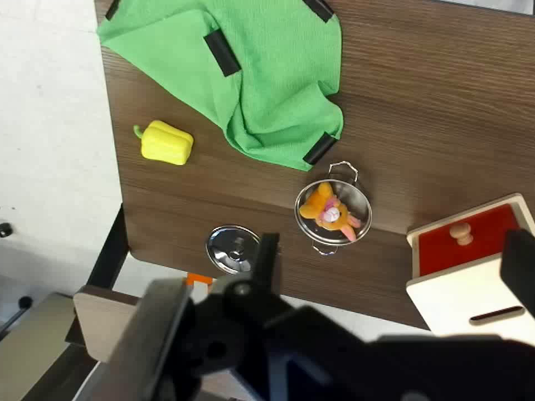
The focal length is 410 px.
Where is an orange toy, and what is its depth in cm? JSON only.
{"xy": [322, 208], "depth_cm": 52.6}
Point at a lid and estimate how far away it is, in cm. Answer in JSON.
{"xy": [233, 241], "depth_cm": 62.1}
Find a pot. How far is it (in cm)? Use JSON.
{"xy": [343, 180], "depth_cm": 52.9}
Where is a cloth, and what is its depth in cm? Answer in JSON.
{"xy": [266, 103], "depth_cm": 49.9}
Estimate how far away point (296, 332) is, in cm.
8.8
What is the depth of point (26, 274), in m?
2.077
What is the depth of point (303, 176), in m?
0.545
